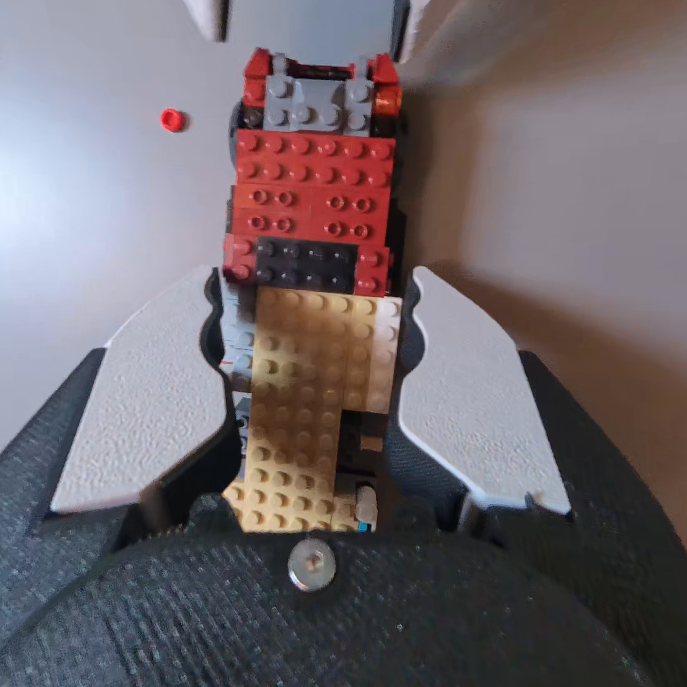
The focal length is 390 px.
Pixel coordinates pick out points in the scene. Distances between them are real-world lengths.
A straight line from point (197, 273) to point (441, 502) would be 3.4 inches long.
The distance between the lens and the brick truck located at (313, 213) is 4.6 inches.
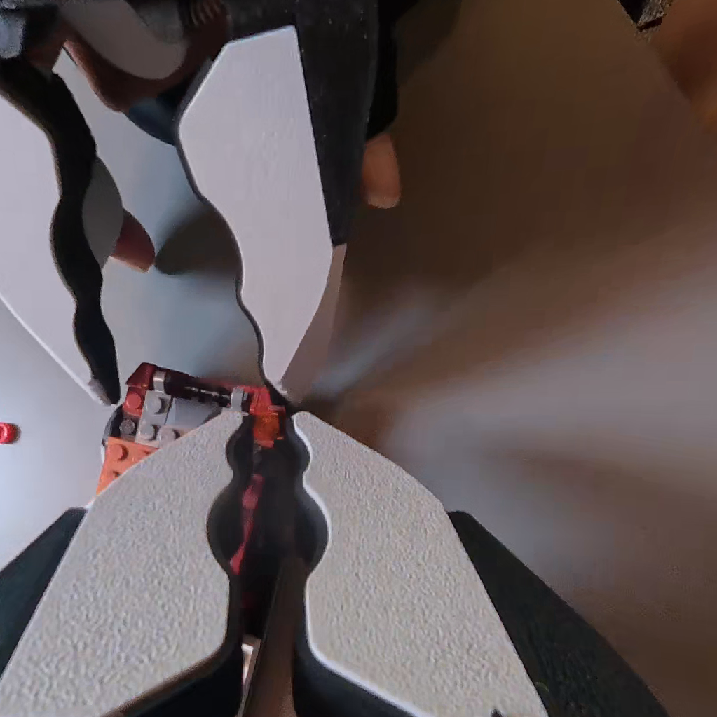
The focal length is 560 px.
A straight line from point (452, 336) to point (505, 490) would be 1.9 inches long.
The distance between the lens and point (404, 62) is 8.2 inches.
